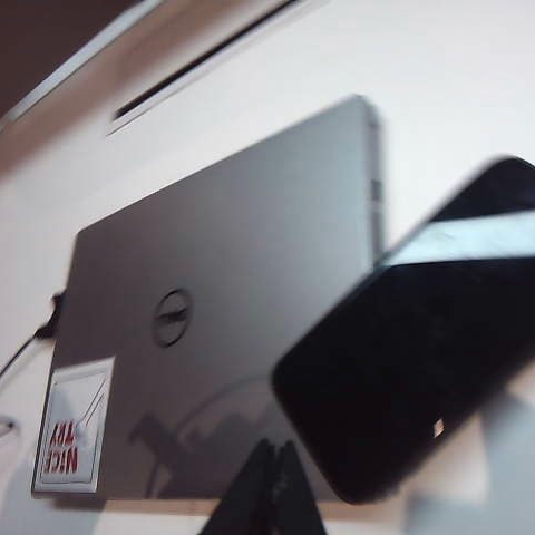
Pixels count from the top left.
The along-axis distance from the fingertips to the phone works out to 11 cm.
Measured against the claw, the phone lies right.
